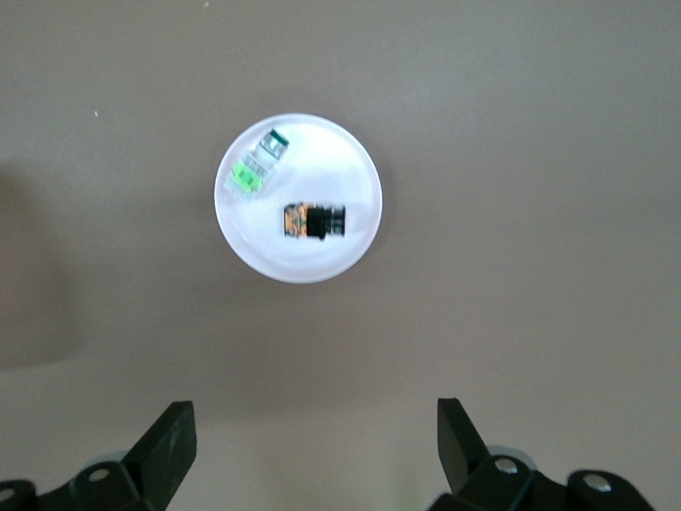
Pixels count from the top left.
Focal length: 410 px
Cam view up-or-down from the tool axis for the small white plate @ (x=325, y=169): Up.
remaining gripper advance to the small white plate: 0.310m.
